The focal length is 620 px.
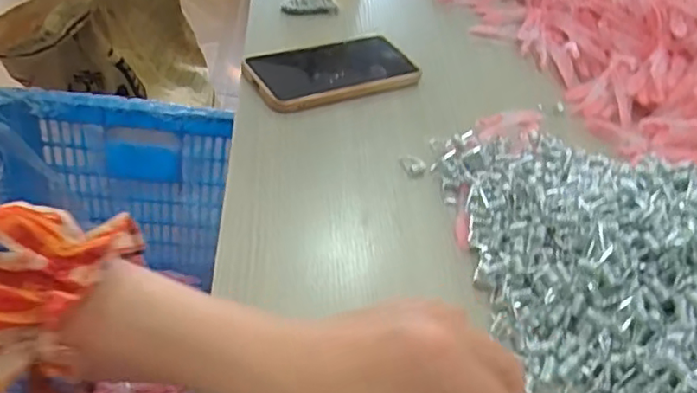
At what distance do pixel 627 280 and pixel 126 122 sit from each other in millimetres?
850

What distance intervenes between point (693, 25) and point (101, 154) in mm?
881

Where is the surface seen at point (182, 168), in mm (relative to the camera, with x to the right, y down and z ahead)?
(-292, -50, 1095)

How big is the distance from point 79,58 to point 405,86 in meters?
0.90

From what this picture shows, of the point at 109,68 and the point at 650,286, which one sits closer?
the point at 650,286

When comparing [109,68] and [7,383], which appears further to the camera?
[109,68]

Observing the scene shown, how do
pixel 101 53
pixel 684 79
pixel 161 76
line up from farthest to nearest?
pixel 161 76 > pixel 101 53 > pixel 684 79

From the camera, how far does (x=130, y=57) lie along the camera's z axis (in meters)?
1.31

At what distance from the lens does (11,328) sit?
0.926 feet

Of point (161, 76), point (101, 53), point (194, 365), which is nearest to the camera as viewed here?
point (194, 365)

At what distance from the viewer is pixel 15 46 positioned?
1.00 m

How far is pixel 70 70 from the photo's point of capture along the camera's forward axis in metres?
1.24

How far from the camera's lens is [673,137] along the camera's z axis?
0.58 meters

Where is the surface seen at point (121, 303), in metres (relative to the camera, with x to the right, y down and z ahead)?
(-0.102, 0.048, 0.280)

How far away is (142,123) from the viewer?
102.8cm

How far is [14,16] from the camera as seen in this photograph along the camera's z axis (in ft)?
3.30

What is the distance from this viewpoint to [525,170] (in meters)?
0.47

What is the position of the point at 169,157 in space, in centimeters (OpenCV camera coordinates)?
(-31.0, -6.8, 107.2)

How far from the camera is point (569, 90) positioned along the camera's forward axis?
0.63 metres

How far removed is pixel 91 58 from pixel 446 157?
0.99 m

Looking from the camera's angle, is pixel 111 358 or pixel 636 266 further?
pixel 636 266

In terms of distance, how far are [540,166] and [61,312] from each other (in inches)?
13.54

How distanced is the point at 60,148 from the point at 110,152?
0.08 meters
